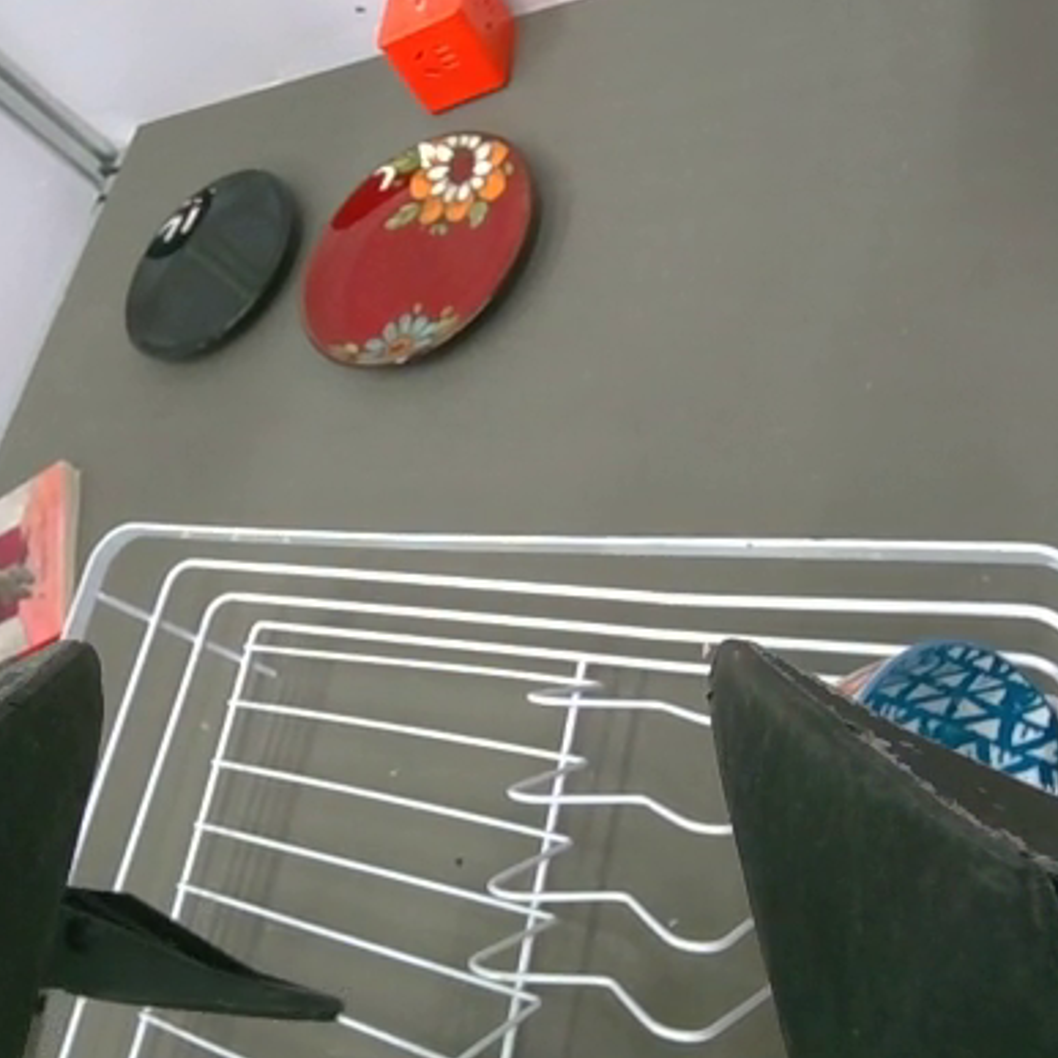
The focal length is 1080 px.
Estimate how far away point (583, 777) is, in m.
0.442
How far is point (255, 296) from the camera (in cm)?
68.4
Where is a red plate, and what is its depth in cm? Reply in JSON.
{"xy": [422, 247], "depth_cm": 62.6}
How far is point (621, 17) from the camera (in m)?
0.624
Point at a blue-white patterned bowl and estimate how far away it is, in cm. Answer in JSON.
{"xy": [958, 693], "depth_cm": 31.4}
